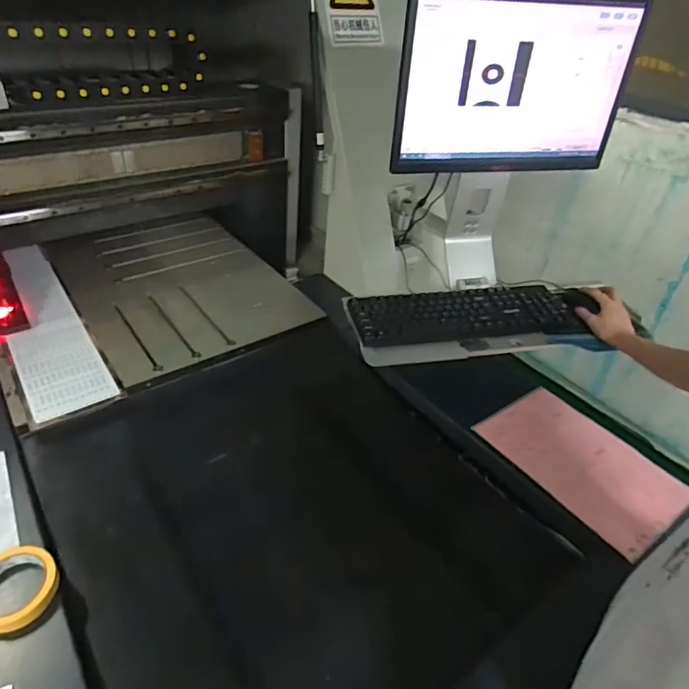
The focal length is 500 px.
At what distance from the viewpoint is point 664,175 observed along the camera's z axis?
5.025ft

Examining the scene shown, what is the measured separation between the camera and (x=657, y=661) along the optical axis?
0.408 metres

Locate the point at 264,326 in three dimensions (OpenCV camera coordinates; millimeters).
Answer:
(-170, -37, 1041)

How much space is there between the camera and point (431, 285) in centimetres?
130.6

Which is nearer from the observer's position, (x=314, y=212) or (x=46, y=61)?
(x=46, y=61)

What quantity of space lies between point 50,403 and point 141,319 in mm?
267

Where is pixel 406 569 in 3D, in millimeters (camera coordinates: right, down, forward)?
(110, 405, 905)

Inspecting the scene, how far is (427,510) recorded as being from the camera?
929 millimetres

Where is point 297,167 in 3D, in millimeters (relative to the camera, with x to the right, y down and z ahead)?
(-144, -537, 1494)

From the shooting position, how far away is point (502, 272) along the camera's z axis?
83.81 inches

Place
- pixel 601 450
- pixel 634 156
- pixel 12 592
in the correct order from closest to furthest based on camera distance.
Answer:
pixel 12 592 < pixel 601 450 < pixel 634 156

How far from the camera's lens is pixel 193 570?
0.670 meters

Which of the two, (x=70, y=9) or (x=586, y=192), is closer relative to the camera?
(x=70, y=9)

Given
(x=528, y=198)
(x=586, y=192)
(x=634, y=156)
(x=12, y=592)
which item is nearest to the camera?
(x=12, y=592)

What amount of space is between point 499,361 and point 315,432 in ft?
1.230

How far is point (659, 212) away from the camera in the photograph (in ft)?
5.248

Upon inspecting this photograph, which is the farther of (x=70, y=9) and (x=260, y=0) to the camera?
(x=260, y=0)

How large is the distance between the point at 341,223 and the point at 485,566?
800 mm

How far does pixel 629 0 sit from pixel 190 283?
40.29 inches

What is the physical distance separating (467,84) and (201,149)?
0.675 m

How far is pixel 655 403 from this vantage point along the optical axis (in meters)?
1.662

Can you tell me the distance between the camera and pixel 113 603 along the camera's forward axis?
0.670m

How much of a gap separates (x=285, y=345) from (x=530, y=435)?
0.490 m
